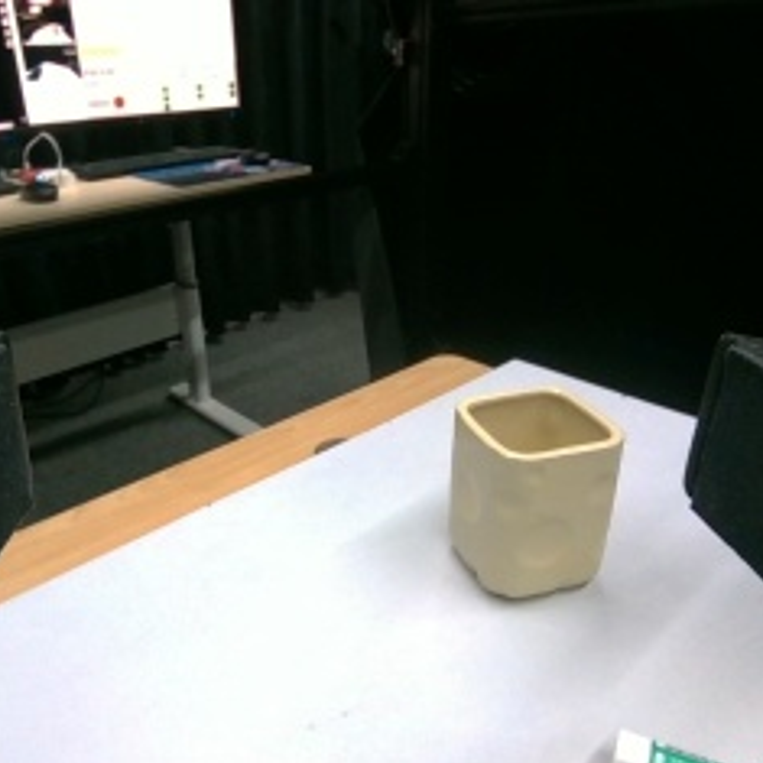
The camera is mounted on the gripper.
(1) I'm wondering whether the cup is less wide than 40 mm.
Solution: No.
